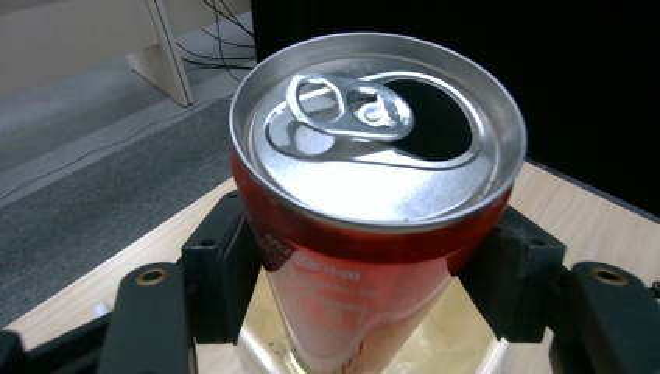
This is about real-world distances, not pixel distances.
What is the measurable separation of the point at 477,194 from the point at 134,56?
2135 mm

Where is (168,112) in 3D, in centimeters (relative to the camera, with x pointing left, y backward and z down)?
(78.3, -163.6, -36.2)

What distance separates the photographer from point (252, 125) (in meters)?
0.07

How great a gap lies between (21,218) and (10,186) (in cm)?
20.4

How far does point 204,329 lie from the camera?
0.07 m

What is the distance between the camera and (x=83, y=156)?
142.6 cm

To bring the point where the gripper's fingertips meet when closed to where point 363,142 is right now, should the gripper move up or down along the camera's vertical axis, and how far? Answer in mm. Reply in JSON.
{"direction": "up", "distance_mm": 17}

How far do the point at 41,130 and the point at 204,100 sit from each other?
2.405 feet

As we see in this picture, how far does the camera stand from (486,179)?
0.225 feet

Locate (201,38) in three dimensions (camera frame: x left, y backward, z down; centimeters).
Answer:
(80.2, -209.9, -93.1)

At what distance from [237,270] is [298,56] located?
0.06m

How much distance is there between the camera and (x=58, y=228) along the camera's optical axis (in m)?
1.18

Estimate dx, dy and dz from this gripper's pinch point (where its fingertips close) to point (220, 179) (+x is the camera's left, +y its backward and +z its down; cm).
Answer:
(44.5, -122.7, -3.7)

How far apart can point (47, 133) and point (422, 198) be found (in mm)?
1977

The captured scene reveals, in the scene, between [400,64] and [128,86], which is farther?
[128,86]

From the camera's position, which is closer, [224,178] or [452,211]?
[452,211]

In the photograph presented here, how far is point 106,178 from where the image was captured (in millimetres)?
1341

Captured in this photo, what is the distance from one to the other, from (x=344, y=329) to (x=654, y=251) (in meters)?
0.50

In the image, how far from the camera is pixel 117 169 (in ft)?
4.52

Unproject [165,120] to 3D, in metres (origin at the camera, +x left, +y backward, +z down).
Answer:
(0.777, -1.593, -0.315)

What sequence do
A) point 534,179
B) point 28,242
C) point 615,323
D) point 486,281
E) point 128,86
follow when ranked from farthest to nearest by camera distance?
point 128,86
point 28,242
point 534,179
point 486,281
point 615,323

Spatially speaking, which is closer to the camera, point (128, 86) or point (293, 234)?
point (293, 234)

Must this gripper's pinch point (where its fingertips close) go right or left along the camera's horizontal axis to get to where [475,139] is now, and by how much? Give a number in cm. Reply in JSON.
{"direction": "right", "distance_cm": 2.3}

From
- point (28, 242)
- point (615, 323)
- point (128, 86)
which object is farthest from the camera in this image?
point (128, 86)

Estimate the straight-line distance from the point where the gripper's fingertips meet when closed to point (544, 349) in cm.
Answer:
32.8

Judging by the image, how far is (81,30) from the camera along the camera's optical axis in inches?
48.07

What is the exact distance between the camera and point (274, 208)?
62 millimetres
